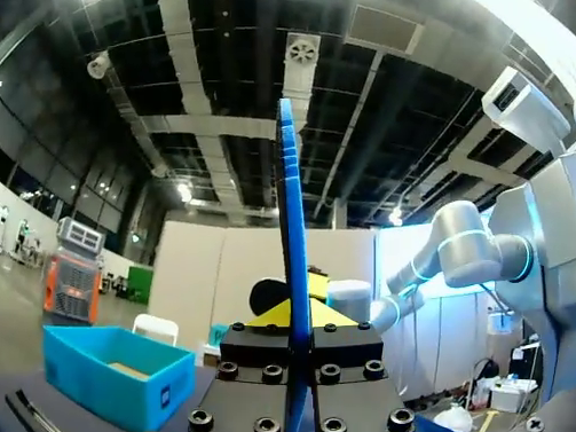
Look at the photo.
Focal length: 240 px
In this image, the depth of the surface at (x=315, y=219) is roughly 9.73m.
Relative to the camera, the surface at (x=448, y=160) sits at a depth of 6.50m.
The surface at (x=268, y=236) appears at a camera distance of 2.52m.
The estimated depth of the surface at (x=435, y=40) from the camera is 3.49m.
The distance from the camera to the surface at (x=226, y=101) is 6.36m.
